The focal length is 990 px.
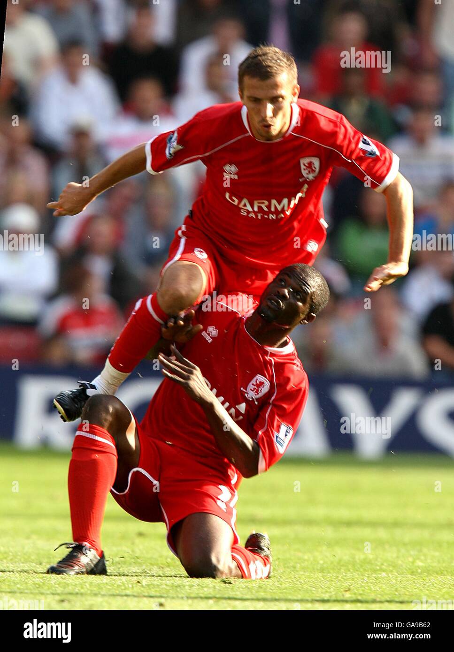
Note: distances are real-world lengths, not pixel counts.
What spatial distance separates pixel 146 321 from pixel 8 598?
170 centimetres

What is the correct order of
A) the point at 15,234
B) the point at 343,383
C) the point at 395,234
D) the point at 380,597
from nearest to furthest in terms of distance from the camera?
the point at 380,597 < the point at 395,234 < the point at 343,383 < the point at 15,234

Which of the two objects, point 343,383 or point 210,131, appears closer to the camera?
point 210,131

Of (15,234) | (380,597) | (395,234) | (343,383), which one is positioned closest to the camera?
(380,597)

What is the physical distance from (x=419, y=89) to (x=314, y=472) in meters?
6.06

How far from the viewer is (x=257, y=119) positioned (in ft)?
15.9

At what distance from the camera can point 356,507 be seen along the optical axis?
8047 millimetres

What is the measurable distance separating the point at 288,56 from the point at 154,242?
755 cm

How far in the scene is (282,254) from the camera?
551 cm

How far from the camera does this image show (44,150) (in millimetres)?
13406

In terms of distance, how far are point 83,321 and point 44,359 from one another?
0.65 meters

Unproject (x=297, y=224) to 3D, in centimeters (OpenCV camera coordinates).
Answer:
(39, -56, 543)

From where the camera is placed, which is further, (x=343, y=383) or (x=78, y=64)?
(x=78, y=64)

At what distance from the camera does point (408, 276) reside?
40.8ft

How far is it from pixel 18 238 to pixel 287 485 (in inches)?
207

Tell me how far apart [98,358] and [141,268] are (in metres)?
1.46

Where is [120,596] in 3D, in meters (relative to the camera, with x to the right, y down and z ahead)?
(-0.42, 1.06, 3.89)

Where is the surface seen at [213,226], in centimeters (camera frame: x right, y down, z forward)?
(-7, -55, 545)

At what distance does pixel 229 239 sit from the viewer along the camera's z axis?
5.40 meters

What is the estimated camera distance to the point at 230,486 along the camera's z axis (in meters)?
5.17

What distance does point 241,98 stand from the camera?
16.1 feet

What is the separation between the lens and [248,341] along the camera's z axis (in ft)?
16.9
